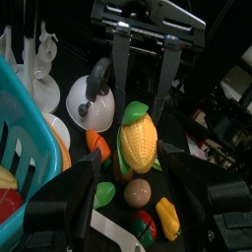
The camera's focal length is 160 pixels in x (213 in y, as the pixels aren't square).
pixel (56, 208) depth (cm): 7.0
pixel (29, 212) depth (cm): 6.9
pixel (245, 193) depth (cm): 7.2
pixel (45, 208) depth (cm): 7.0
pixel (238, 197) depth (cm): 7.2
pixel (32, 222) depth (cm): 6.8
